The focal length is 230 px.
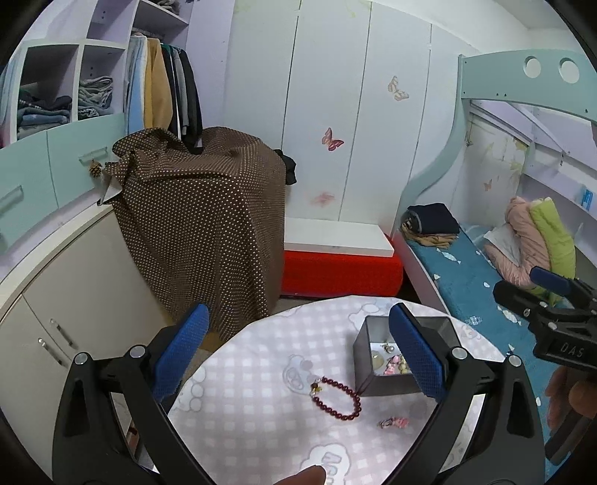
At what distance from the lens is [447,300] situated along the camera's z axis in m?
0.81

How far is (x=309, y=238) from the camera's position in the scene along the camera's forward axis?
3.941 ft

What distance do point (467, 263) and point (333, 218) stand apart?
0.87 metres

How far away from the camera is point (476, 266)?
1.01 metres

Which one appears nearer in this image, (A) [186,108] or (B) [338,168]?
(A) [186,108]

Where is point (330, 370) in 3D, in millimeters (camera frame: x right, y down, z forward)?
(44, 180, 278)

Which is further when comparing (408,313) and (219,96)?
(219,96)

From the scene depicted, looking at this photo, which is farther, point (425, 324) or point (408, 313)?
point (425, 324)

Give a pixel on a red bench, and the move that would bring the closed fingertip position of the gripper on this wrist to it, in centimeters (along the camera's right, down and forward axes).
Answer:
(341, 271), offset (22.3, 12.6, 104.4)

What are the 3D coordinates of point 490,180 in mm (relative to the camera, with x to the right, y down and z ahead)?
(1394, -439, 1196)

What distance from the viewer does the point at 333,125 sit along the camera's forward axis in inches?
44.63

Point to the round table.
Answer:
(261, 440)

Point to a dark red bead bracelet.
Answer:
(338, 397)

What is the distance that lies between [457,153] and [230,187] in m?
1.37

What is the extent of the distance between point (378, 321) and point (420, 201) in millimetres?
1282

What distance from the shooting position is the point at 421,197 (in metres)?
1.30

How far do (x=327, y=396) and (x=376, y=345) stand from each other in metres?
0.12

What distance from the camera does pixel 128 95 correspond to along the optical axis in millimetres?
533

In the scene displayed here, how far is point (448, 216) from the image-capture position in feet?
3.73

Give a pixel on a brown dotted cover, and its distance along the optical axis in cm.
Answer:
[202, 224], 58.9 cm

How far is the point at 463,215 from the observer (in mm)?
1354
